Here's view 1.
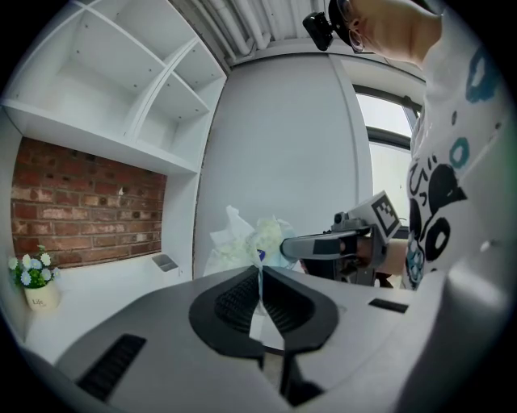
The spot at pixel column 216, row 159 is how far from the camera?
34.1 in.
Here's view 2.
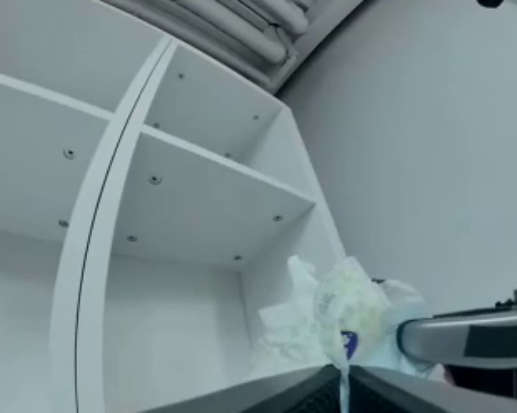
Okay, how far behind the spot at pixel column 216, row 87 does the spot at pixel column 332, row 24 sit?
23.0 in.
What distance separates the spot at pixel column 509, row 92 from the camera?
16.4 in.
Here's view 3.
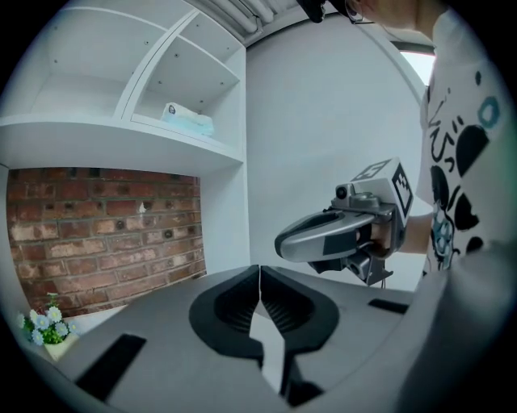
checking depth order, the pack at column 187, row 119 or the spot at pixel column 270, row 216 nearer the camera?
The pack at column 187, row 119.
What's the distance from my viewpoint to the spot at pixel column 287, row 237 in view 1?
6.6 in.
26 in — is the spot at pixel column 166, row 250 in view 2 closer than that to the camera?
Yep.
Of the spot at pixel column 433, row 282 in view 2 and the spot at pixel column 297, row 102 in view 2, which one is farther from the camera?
The spot at pixel column 297, row 102 in view 2.
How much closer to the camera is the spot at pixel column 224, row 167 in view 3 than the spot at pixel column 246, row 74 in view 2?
31.0 in.
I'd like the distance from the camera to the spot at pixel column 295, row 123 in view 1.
27.7 in.
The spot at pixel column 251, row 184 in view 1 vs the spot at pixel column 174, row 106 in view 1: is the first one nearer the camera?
Nope.
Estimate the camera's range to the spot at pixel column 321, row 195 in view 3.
20.2 in.
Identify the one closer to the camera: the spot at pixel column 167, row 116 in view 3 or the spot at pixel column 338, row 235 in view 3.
The spot at pixel column 338, row 235 in view 3.
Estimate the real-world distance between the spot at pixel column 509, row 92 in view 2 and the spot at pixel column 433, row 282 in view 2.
21.5 in.
